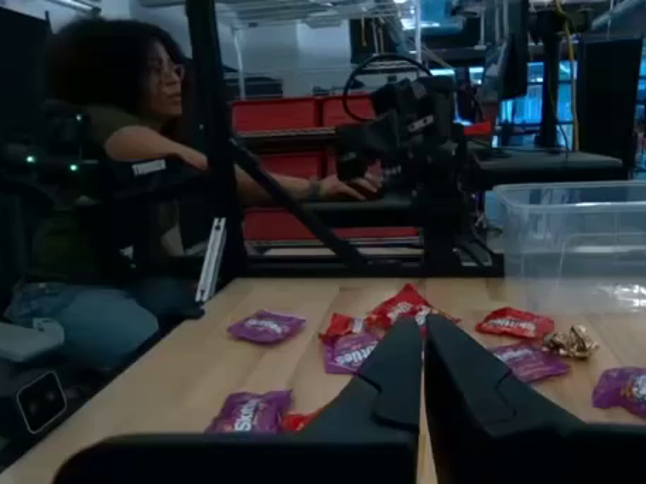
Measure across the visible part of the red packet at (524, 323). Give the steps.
Real span: about 8.3 cm
Opposite edges: (483, 318), (553, 328)
Span in the image = sqrt((553 - 483)^2 + (328 - 318)^2) = 71 px
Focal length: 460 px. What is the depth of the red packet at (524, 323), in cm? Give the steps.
Distance from the camera = focal length * real span / span in the image = 460 * 8.3 / 71 = 53.8 cm
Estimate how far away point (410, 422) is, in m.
0.062
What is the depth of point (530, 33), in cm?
128.7
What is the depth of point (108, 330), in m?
0.610
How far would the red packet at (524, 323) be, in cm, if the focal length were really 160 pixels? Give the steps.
Distance from the camera = focal length * real span / span in the image = 160 * 8.3 / 71 = 18.7 cm
